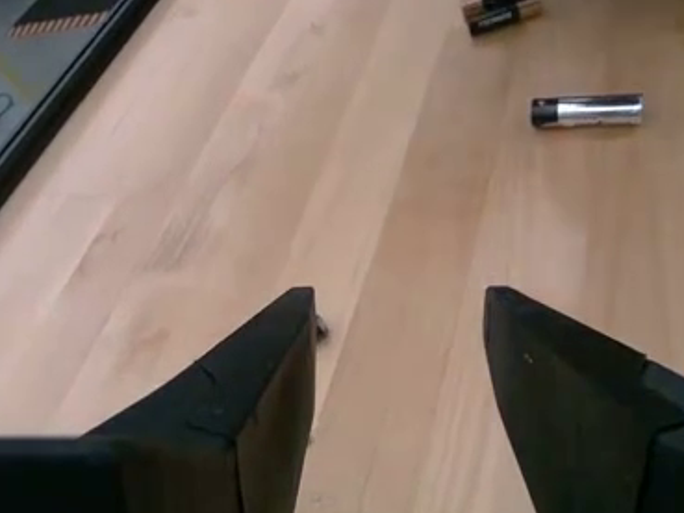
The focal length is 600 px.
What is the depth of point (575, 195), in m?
0.262
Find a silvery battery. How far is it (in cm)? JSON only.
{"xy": [584, 110], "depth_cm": 27.7}
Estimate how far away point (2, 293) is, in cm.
36.7
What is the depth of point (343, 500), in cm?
21.6
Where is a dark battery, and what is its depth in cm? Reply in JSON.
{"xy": [505, 15], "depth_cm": 34.9}
